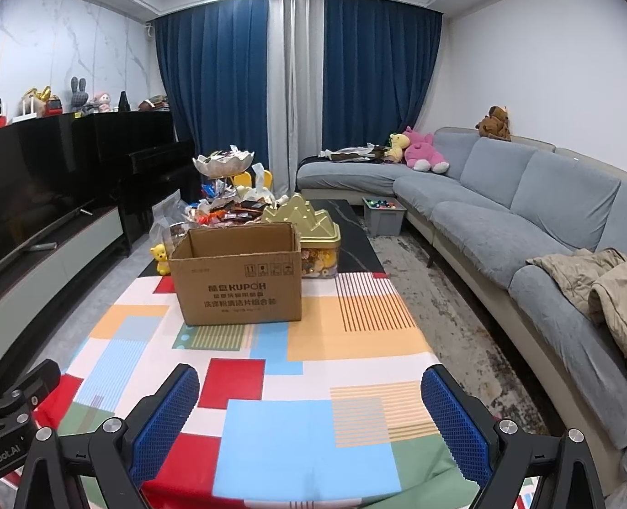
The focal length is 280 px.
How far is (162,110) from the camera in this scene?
2.348m

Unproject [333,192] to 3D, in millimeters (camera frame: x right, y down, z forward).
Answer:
(157, -479, 2149)

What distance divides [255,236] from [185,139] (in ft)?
8.848

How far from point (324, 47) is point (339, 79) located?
394mm

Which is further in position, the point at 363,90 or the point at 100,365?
the point at 363,90

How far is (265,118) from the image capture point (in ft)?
8.438

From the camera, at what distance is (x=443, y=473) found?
0.238 metres

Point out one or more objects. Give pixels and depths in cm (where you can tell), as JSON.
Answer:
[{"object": "beige jacket", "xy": [626, 298]}, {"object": "gold tin", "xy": [306, 229]}, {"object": "grey sofa", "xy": [534, 224], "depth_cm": 119.4}, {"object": "grey bin", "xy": [382, 215], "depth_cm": 191.5}, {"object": "open brown cardboard box", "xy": [240, 277], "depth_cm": 47.5}, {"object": "colourful patchwork cloth", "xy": [306, 380], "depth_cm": 40.4}]

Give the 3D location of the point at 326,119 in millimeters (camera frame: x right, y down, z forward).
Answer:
(135, -1391, 2668)

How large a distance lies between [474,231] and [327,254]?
0.741 metres

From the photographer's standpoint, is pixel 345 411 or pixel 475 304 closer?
pixel 345 411

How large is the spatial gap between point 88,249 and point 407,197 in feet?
6.692

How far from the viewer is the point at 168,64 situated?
222.8cm

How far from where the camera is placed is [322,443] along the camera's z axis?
0.989 ft

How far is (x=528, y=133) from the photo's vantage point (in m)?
1.502

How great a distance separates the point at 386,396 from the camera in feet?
1.221

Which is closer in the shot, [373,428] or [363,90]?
[373,428]

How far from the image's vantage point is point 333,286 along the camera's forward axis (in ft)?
2.133
